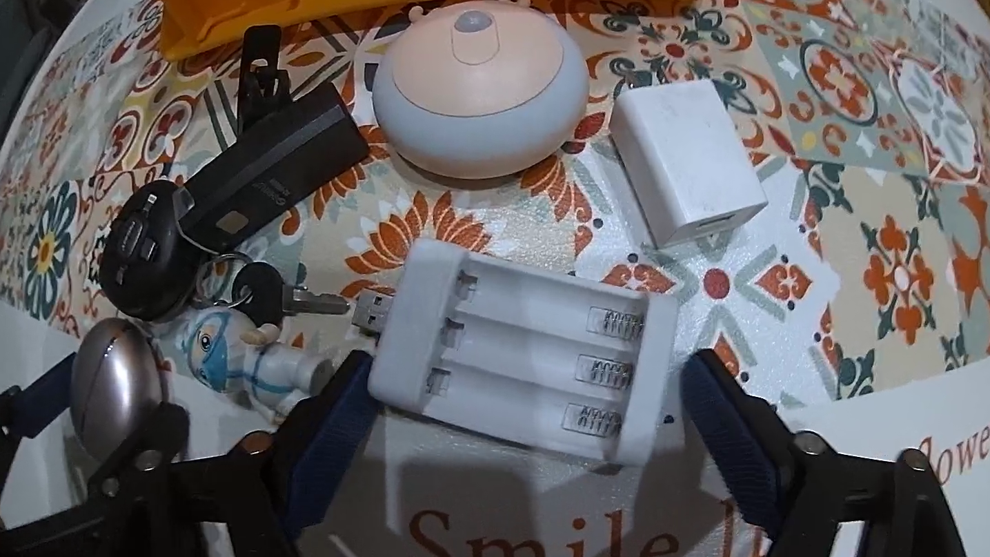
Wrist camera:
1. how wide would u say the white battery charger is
approx. 4.6 centimeters
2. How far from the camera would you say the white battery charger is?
approx. 10.6 centimeters
